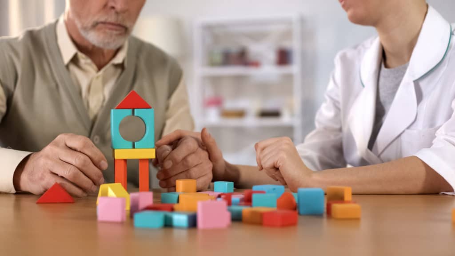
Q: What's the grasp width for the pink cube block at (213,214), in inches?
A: It measures about 1.5in.
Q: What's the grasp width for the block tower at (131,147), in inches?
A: It measures about 2.6in.
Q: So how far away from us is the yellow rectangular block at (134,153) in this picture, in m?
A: Close to 1.095m.
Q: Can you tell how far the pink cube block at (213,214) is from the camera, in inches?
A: Somewhere near 33.6in.
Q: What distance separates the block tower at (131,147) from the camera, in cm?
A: I'd estimate 110.1cm.
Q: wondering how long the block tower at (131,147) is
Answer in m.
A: 0.150m, roughly.
